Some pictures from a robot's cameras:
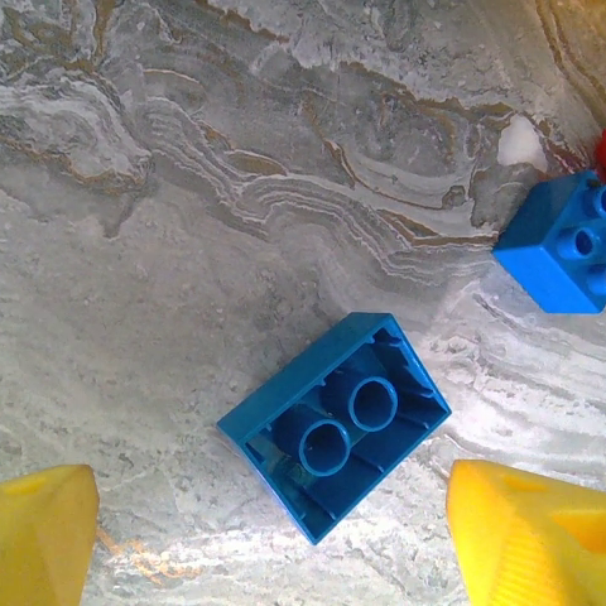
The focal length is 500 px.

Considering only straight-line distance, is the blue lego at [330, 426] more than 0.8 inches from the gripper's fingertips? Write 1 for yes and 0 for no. 1
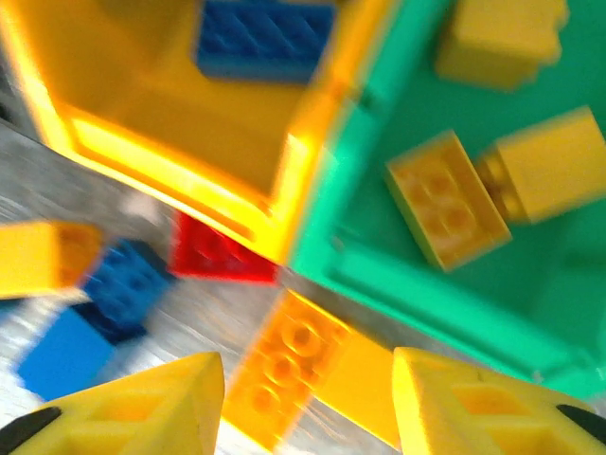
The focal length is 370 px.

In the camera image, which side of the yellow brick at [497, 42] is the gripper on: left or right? left
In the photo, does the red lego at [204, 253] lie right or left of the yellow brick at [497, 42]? left
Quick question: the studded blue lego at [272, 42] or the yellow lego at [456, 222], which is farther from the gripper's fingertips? studded blue lego
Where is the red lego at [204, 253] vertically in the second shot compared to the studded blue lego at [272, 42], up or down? down
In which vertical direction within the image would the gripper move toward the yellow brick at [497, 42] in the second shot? up
